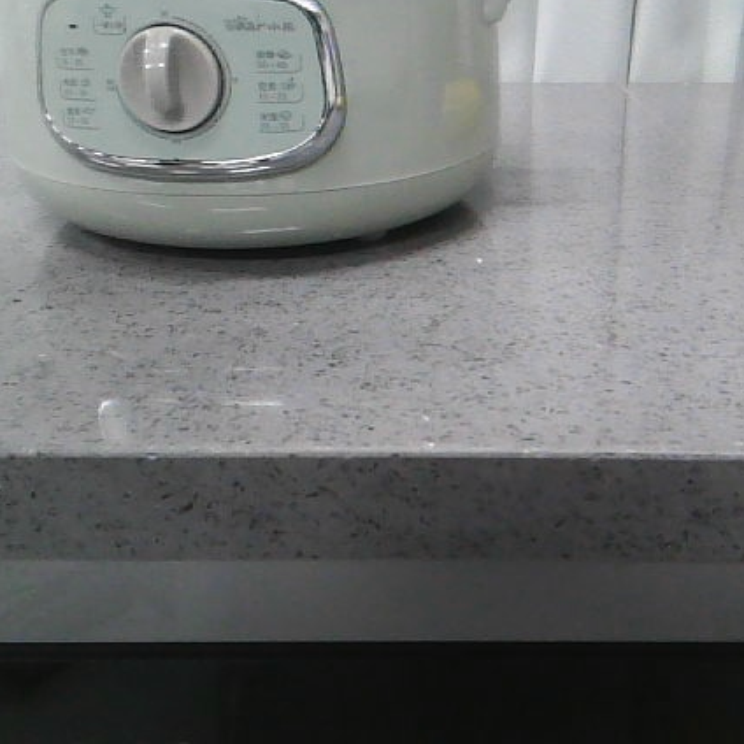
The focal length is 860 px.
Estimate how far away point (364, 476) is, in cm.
25.3
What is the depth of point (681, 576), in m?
0.292
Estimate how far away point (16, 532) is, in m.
0.261
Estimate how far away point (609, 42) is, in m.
0.815
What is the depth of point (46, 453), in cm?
25.2
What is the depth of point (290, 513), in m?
0.258
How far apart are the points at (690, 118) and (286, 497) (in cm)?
71.6
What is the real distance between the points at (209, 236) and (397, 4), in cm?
12.2
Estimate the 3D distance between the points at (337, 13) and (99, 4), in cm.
8.9
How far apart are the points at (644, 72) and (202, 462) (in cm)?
69.5
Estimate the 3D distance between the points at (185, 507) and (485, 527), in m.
0.090
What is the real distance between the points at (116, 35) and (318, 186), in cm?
9.4
